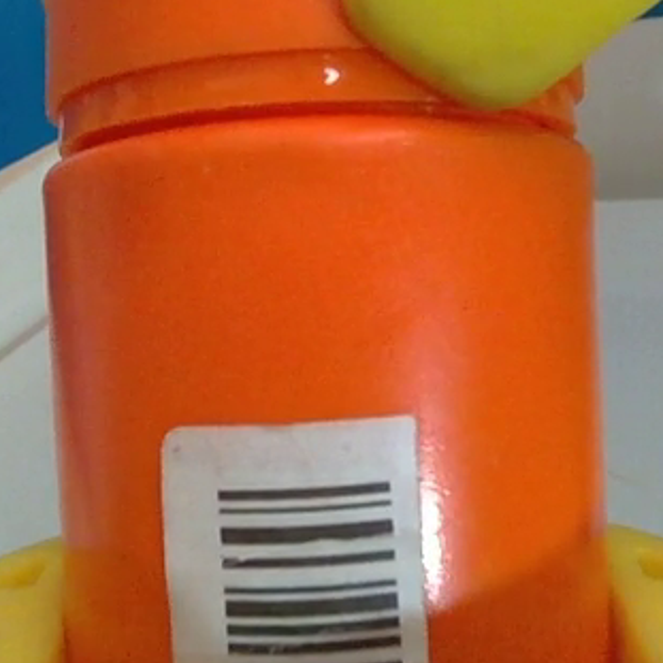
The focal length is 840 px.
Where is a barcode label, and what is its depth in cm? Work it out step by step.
Position in the image: (288, 521)
Edges: (171, 609), (422, 595)
Size in the image = sqrt((422 - 171)^2 + (609 - 595)^2) = 251 px
Physical size ≈ 1.9 cm
Depth = focal length * physical size / size in the image = 840 * 1.9 / 251 = 6.4 cm
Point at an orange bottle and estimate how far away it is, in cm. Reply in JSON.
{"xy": [322, 295], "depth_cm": 6.0}
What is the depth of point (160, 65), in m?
0.06
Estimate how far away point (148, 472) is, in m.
0.06
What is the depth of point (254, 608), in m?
0.06
